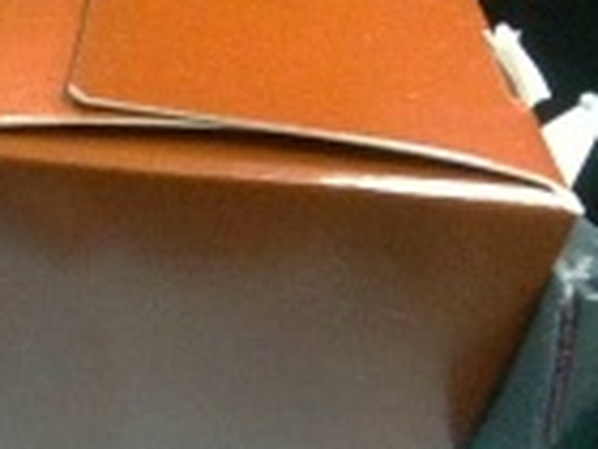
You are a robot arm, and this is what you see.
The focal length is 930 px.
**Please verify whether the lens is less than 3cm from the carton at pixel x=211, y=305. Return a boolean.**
False

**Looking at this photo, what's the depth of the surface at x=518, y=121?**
About 8.5cm

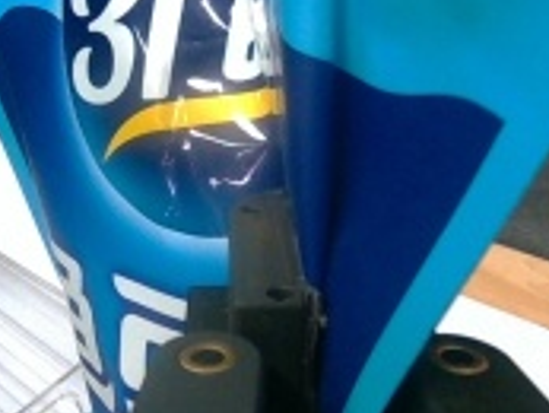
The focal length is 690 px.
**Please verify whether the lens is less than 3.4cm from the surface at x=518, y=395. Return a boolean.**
False

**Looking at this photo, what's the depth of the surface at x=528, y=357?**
About 39.9cm

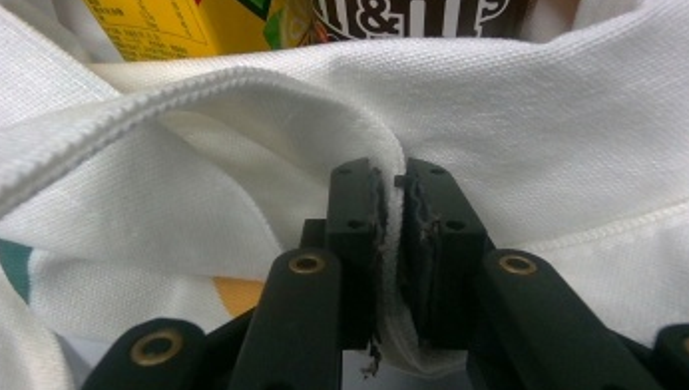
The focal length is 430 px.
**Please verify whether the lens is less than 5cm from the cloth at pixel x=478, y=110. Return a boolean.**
False

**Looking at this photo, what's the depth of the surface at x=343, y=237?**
About 7.1cm

